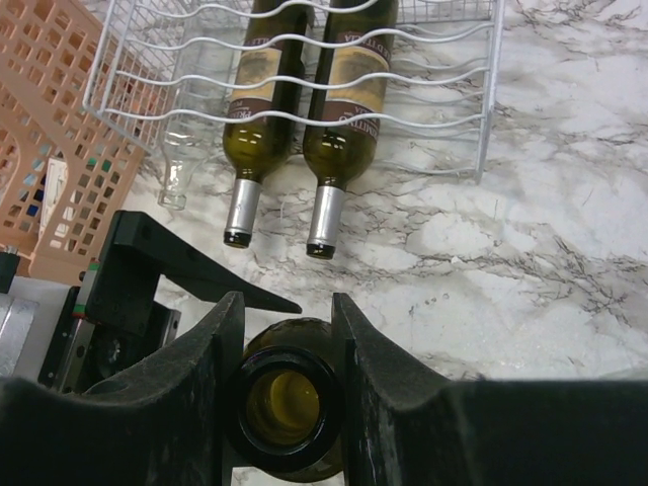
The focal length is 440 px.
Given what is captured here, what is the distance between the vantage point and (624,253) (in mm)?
406

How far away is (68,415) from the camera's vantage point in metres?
0.04

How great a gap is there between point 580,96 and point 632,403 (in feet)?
1.65

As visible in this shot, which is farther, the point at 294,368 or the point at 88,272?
the point at 88,272

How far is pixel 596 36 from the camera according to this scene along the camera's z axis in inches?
18.12

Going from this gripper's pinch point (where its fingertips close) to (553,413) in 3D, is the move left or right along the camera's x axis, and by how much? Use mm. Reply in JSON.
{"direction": "right", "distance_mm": 28}

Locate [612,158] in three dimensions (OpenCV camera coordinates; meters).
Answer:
(0.275, -0.081, 0.428)

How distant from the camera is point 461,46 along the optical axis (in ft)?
1.62

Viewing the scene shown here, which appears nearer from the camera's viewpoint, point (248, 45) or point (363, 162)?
point (363, 162)

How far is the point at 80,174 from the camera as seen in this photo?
483 millimetres

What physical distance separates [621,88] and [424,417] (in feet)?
1.69

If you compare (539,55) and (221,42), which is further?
(221,42)

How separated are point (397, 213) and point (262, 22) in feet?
0.82

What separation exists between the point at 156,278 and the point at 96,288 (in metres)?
0.05

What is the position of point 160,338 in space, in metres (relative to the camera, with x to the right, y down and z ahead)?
(-0.108, 0.063, 0.284)

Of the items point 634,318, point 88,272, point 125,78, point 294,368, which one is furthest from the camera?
point 125,78

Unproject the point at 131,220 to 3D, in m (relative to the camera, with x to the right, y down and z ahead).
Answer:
(-0.102, -0.012, 0.228)

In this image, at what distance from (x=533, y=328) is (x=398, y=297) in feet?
0.41

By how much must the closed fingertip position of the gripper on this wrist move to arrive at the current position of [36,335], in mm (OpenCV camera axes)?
(-116, 21, 39)

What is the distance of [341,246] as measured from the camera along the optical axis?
47.1cm

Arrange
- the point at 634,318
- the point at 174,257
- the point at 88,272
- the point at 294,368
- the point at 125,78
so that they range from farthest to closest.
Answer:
1. the point at 125,78
2. the point at 634,318
3. the point at 174,257
4. the point at 88,272
5. the point at 294,368

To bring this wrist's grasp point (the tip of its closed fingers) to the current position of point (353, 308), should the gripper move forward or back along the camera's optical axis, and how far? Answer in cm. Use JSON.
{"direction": "back", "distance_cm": 2.3}

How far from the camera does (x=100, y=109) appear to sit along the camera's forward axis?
422 mm

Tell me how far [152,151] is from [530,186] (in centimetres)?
41.8

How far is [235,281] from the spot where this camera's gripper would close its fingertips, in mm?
128

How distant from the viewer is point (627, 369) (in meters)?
0.38

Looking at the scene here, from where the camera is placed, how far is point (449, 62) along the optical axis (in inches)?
19.39
